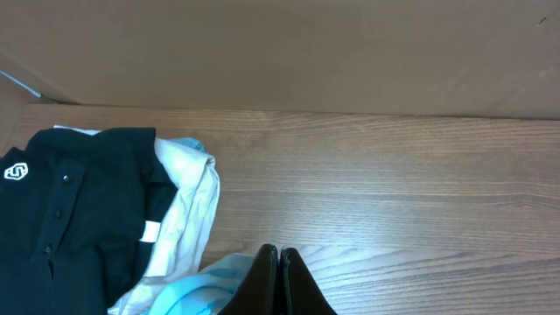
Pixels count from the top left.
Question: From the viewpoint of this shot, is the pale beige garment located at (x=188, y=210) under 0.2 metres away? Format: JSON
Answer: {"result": false}

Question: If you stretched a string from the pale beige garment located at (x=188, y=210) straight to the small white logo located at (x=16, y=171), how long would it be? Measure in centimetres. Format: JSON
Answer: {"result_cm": 20.9}

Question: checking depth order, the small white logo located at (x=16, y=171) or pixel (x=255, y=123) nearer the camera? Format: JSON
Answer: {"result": "small white logo located at (x=16, y=171)"}

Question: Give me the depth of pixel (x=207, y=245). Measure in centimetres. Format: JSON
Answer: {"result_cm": 46.9}

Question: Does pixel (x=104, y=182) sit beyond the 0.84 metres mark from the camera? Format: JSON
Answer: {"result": false}

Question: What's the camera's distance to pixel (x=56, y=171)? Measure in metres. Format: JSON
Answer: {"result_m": 0.338}

